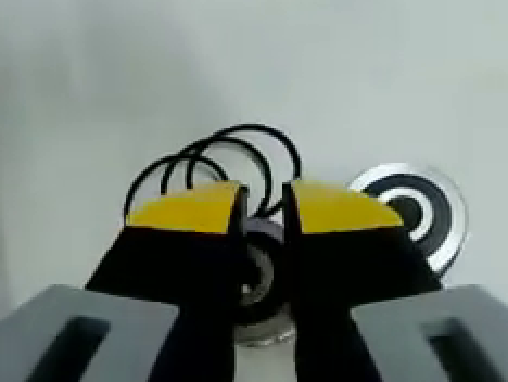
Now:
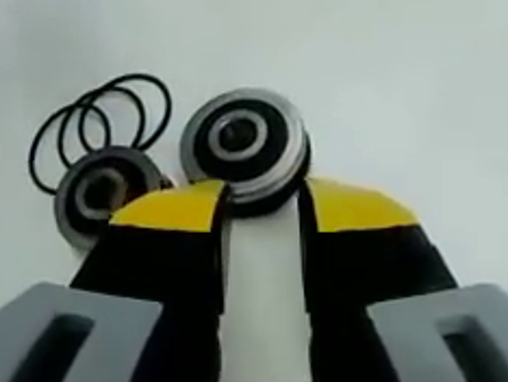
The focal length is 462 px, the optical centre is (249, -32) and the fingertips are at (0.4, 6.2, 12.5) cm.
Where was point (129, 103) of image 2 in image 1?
[246, 157]
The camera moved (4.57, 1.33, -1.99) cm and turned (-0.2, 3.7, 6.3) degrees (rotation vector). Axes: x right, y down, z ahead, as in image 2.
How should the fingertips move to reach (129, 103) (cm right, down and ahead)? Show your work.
In image 1: (246, 157)
Lens distortion: too large to triangulate
Estimated depth ≈ 18.8 cm
Right of the camera ≈ -5.2 cm
Down from the camera ≈ 5.8 cm
Offset = (right, down, depth) - fingertips = (-5.2, 5.8, 18.8) - (0.4, 6.2, 12.5) = (-5.6, -0.4, 6.3) cm
Between the fingers? no
